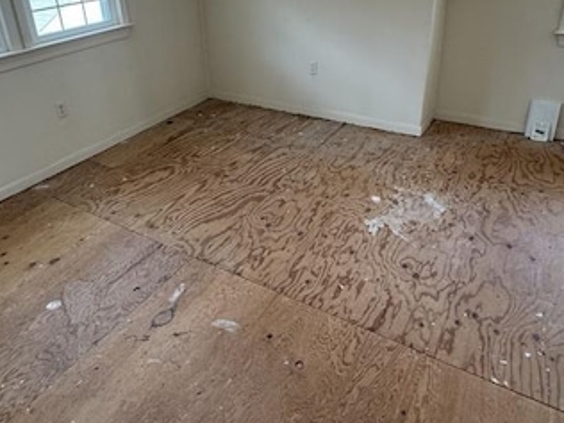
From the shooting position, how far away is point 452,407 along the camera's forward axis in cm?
186

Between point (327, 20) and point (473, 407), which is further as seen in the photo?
point (327, 20)

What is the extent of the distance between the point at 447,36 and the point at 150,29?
8.55ft

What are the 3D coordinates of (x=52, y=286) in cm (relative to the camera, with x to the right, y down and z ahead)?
(-121, 36, 241)

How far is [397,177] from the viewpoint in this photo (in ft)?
10.8

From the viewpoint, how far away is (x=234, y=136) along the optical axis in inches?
154

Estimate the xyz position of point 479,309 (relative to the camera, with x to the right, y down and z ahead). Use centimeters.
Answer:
(92, 43, 226)

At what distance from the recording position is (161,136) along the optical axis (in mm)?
3940

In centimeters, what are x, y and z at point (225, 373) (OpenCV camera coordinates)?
(-24, 63, 198)

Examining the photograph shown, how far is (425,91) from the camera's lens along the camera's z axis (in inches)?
145

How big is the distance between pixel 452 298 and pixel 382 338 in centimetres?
45

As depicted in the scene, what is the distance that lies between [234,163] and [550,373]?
7.66ft

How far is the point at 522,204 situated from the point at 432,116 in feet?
4.57

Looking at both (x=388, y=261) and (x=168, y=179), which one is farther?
(x=168, y=179)

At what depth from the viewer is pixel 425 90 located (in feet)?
12.0

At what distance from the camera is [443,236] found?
8.92 ft

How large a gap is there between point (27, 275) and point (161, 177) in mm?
1156

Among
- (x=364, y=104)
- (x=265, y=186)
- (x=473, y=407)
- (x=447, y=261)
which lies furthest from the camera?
(x=364, y=104)

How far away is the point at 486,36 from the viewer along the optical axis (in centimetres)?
354

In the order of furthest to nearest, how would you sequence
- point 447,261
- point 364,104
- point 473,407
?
point 364,104 → point 447,261 → point 473,407

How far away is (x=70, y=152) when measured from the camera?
3494 millimetres

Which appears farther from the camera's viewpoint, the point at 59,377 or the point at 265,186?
the point at 265,186

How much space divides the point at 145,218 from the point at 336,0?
2384mm
